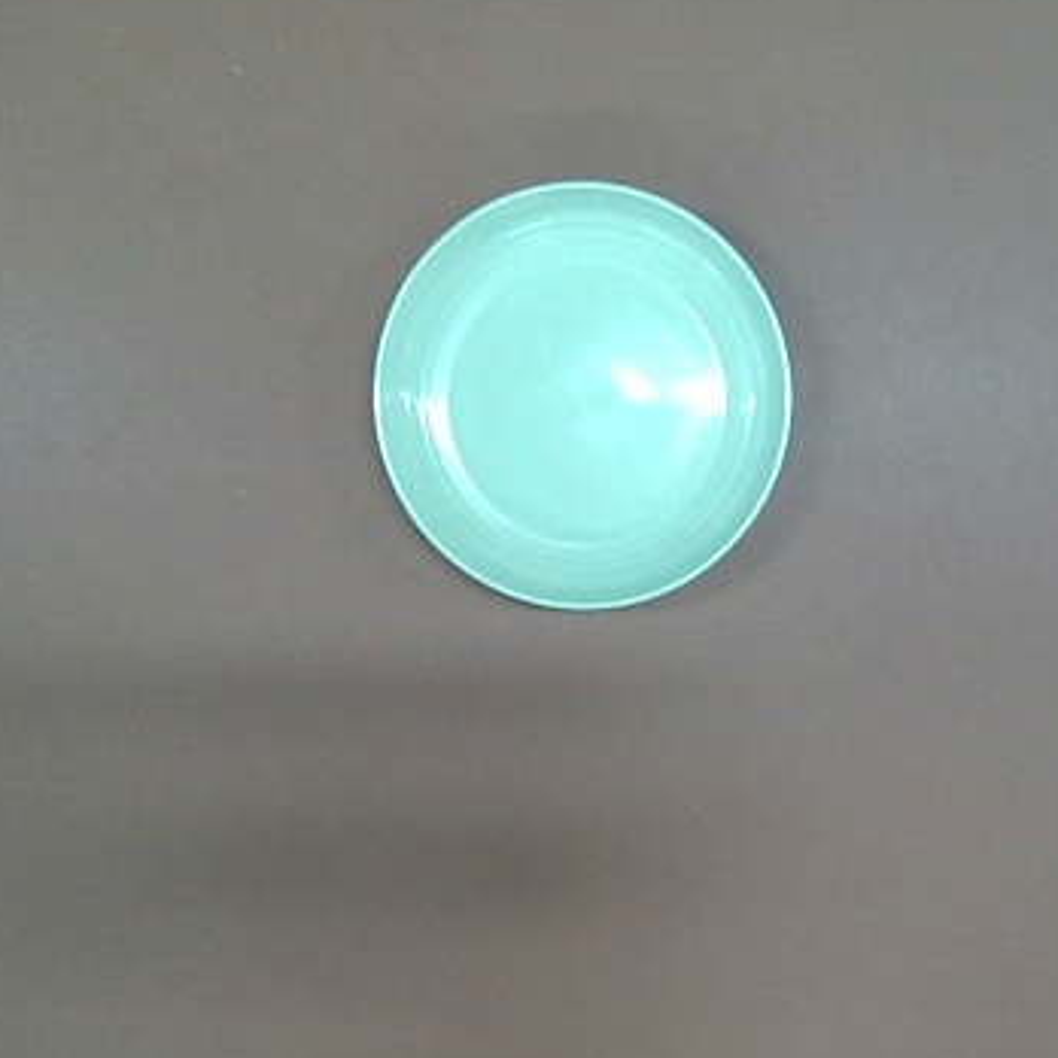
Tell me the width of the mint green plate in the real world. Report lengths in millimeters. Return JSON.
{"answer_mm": 197}

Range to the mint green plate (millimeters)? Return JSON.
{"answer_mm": 572}

